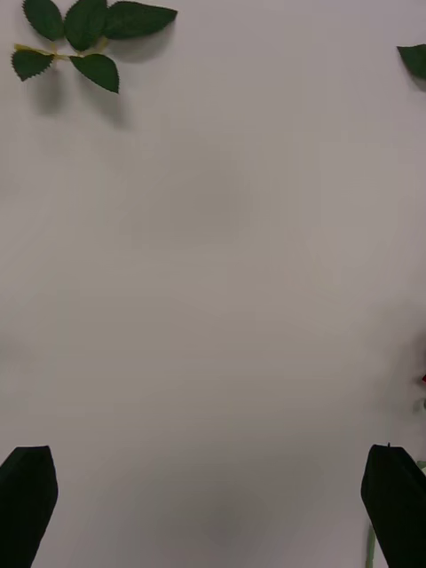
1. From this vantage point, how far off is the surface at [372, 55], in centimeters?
Approximately 37.2 cm.
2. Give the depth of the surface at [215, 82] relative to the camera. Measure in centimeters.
The surface at [215, 82] sits about 32.4 cm away.
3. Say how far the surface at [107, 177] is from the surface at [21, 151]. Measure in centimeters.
About 6.9 cm, straight-line.
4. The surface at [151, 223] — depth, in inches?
11.8 in.
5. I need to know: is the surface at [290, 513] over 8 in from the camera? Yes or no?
yes
